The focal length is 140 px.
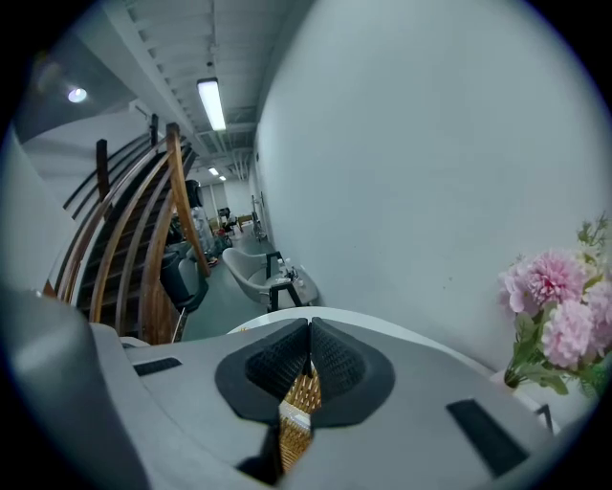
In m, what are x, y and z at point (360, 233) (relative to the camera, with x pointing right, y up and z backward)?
(0.191, 0.046, -0.506)

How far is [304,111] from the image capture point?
625mm

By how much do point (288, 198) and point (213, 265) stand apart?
2258mm

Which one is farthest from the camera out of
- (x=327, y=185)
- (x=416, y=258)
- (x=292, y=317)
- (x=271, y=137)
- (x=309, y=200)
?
(x=271, y=137)

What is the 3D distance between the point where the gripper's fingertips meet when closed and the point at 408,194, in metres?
0.368

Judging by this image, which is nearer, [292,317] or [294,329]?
[294,329]

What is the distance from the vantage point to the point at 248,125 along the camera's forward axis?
7.267 feet

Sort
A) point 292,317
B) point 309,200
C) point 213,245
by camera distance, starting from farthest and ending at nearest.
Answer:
point 213,245 → point 309,200 → point 292,317

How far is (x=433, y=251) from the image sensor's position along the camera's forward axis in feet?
0.903

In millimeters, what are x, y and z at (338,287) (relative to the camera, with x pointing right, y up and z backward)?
(166, -219, -754)

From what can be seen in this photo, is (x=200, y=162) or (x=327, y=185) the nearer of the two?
(x=327, y=185)

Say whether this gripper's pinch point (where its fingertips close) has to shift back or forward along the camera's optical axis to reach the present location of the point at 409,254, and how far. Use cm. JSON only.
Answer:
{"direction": "forward", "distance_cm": 23.2}

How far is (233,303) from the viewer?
61.49 inches

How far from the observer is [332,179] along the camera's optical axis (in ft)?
1.923

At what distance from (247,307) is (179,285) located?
32.92 inches

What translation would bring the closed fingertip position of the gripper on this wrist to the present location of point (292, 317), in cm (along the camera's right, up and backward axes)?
(-3.9, -15.1, -28.8)

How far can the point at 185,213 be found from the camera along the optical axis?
1778 millimetres

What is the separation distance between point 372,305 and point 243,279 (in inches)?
26.19

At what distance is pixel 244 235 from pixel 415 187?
479.5 centimetres

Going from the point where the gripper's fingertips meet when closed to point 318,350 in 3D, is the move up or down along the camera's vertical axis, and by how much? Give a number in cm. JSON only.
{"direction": "down", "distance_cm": 2.1}

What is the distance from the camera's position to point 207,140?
8.351ft

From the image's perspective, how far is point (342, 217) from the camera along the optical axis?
1.928ft

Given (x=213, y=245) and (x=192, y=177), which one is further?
(x=192, y=177)

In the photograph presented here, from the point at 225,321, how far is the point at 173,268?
31.95 inches

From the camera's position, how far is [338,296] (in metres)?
0.770

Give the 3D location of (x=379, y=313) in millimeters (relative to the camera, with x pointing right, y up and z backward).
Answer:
(269, -253, -491)

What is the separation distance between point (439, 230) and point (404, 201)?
0.369 feet
